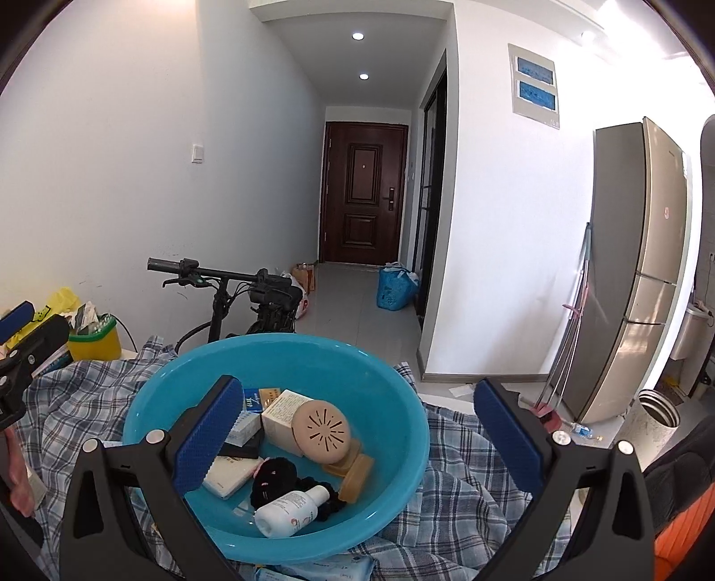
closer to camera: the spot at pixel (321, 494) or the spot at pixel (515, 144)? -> the spot at pixel (321, 494)
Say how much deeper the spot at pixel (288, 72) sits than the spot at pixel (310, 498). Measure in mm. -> 1572 mm
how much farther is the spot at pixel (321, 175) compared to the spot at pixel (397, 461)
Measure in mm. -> 3496 mm
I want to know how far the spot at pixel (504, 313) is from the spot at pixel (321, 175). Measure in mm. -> 3276 mm
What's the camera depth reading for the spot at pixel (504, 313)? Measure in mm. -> 1456 mm
